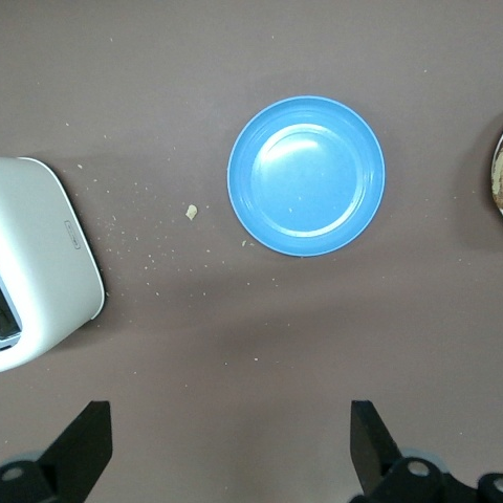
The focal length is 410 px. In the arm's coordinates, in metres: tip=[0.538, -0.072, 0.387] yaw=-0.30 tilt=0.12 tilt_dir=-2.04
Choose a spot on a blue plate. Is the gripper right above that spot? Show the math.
Blue plate: pixel (307, 165)
Going straight down, the gripper lands at: (256, 243)
Offset right in the picture ≈ 0.067 m
Offset up in the picture ≈ 0.101 m
Picture right, in the arm's axes = (cos(yaw), sin(yaw)) = (cos(-0.30), sin(-0.30)) = (0.955, -0.296)
Picture up, in the arm's axes = (-sin(yaw), cos(yaw)) = (0.296, 0.955)
Move = offset right · picture right + offset up · picture up = 0.067 · (0.955, -0.296) + 0.101 · (0.296, 0.955) = (0.094, 0.077) m
Target = tip + move = (0.538, -0.072) + (0.094, 0.077) = (0.632, 0.005) m
Length of the move = √(0.094² + 0.077²) = 0.122 m
Lined up (within 0.02 m)? 0.122 ≥ 0.02, so no
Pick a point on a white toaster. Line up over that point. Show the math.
White toaster: pixel (11, 282)
Going straight down, the gripper lands at: (256, 243)
Offset right in the picture ≈ -0.235 m
Offset up in the picture ≈ -0.008 m
Picture right, in the arm's axes = (cos(yaw), sin(yaw)) = (cos(-0.30), sin(-0.30)) = (0.955, -0.296)
Picture up, in the arm's axes = (-sin(yaw), cos(yaw)) = (0.296, 0.955)
Move = offset right · picture right + offset up · picture up = -0.235 · (0.955, -0.296) + (-0.008) · (0.296, 0.955) = (-0.227, 0.062) m
Target = tip + move = (0.538, -0.072) + (-0.227, 0.062) = (0.311, -0.010) m
Length of the move = √((-0.227)² + 0.062²) = 0.235 m
Already lined up (within 0.02 m)? 0.235 ≥ 0.02, so no
